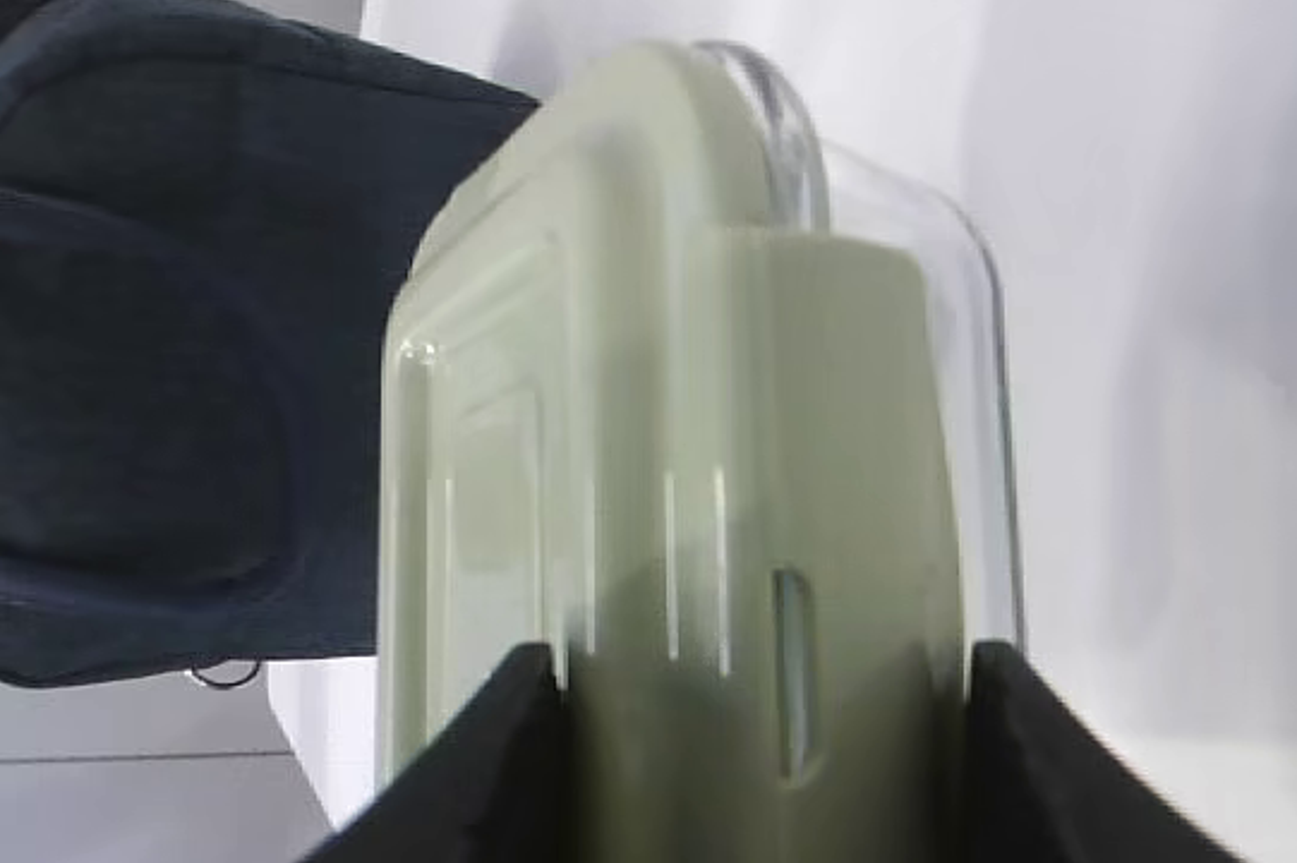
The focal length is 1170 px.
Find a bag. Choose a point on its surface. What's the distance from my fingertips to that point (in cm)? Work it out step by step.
Where the fingertips would meet: pixel (758, 720), depth ~ 12.1 cm
Bag: pixel (224, 176), depth ~ 34.2 cm
Ahead = object depth - fingertip depth = 34.2 - 12.1 = 22.1 cm
Right of the fingertips ~ -15.6 cm
Down from the fingertips ~ -11.1 cm
Distance = sqrt(ahead**2 + right**2 + down**2) = sqrt(22.1**2 + (-15.6)**2 + (-11.1)**2) = 29.2 cm
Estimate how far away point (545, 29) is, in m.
0.47
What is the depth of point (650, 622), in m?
0.10
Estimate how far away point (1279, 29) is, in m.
0.19
